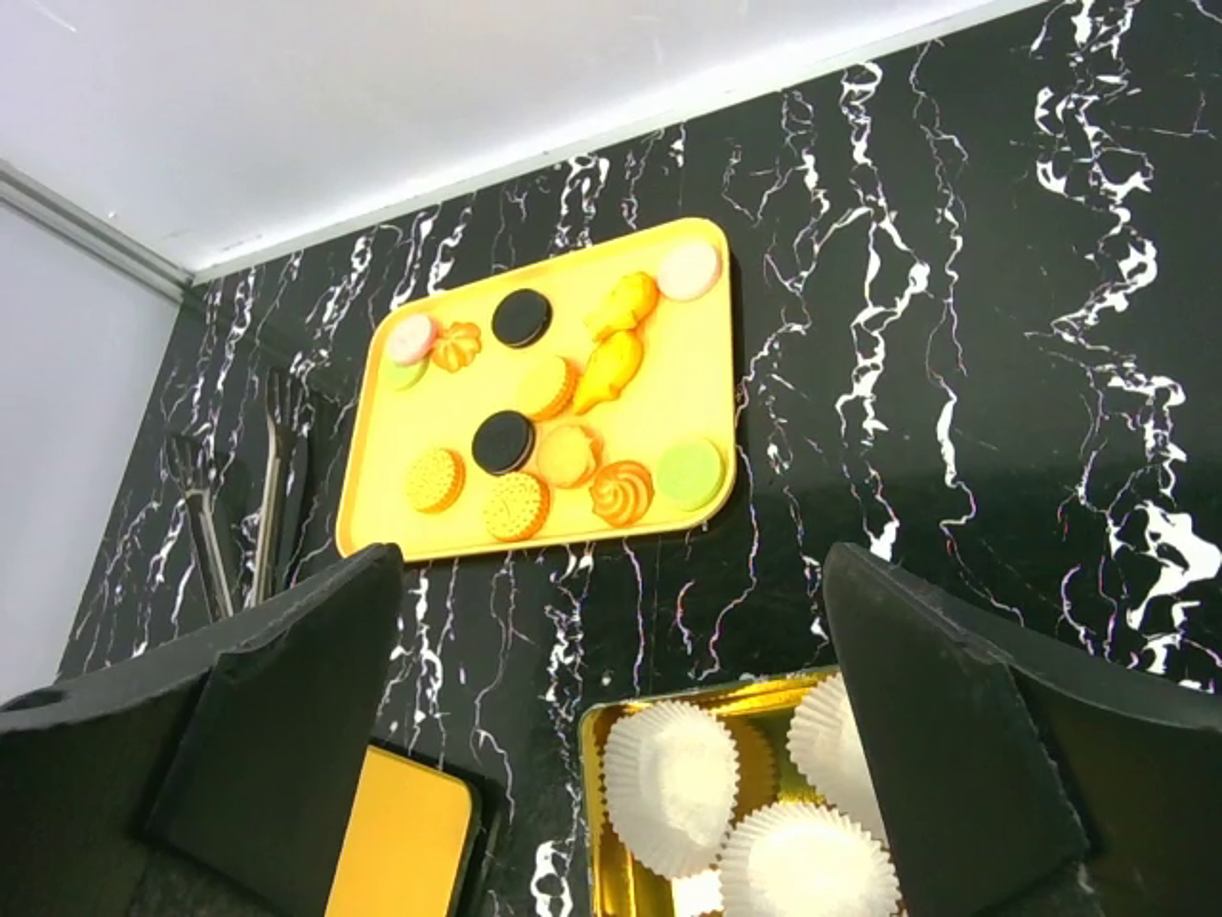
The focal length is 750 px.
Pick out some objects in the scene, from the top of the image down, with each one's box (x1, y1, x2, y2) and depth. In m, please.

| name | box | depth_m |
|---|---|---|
| yellow tray | [336, 218, 737, 560] | 0.471 |
| pink macaron | [655, 241, 722, 302] | 0.495 |
| orange toy pastry | [584, 271, 659, 342] | 0.494 |
| pink macaron | [386, 313, 437, 367] | 0.586 |
| orange toy cookie | [432, 323, 481, 373] | 0.568 |
| orange toy pastry | [573, 331, 643, 415] | 0.485 |
| orange toy cookie | [517, 355, 579, 420] | 0.504 |
| green macaron | [382, 357, 430, 390] | 0.590 |
| metal tongs | [164, 367, 309, 621] | 0.694 |
| orange toy cookie | [537, 424, 601, 487] | 0.476 |
| green macaron | [655, 437, 726, 512] | 0.438 |
| orange toy cookie | [407, 447, 466, 514] | 0.530 |
| orange toy cookie | [590, 460, 653, 527] | 0.449 |
| orange toy cookie | [483, 472, 550, 543] | 0.483 |
| gold tray | [579, 667, 838, 917] | 0.354 |
| white paper baking cup | [787, 674, 888, 844] | 0.336 |
| white paper baking cup | [603, 701, 739, 879] | 0.359 |
| yellow tray | [327, 747, 477, 917] | 0.444 |
| white paper baking cup | [720, 802, 899, 917] | 0.321 |

